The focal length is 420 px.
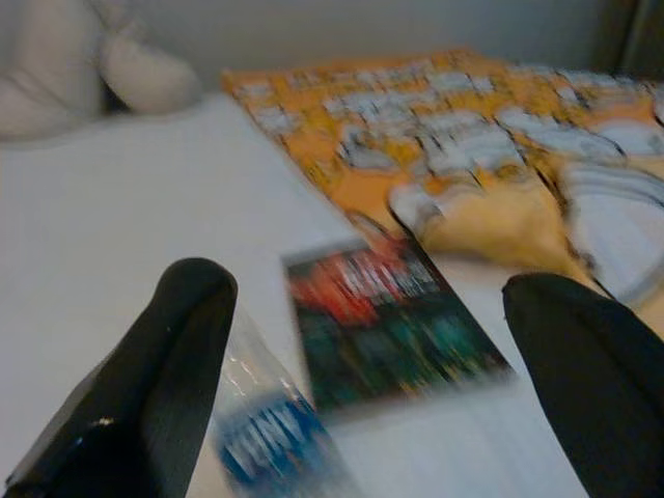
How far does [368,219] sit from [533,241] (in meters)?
0.181

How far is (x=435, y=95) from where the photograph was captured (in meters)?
0.907

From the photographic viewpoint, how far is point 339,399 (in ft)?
0.951

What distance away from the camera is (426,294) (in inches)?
14.67

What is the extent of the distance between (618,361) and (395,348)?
264mm

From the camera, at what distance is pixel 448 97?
2.924 ft

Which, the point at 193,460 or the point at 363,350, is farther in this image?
the point at 363,350

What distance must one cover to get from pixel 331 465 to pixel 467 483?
8.2 cm

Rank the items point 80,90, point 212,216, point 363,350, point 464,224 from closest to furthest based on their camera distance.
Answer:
1. point 363,350
2. point 464,224
3. point 212,216
4. point 80,90

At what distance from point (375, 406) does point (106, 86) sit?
3.313 feet

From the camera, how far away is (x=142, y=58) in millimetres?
942

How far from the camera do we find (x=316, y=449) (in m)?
0.234

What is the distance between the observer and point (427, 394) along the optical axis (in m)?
0.292

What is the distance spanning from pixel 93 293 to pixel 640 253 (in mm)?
500

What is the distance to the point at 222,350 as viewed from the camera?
0.097 metres

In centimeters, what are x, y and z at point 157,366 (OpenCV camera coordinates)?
(-2.7, 1.8, 6.4)

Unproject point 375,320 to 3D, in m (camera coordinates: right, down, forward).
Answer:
(0.032, 0.059, 0.352)

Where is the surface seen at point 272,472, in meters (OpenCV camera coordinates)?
(-0.034, 0.119, 0.226)

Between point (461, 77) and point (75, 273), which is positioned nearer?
point (75, 273)

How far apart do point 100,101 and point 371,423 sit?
1007 millimetres

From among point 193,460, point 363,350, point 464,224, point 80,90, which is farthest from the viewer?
point 80,90

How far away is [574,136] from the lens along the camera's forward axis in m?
0.655

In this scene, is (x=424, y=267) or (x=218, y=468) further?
(x=424, y=267)
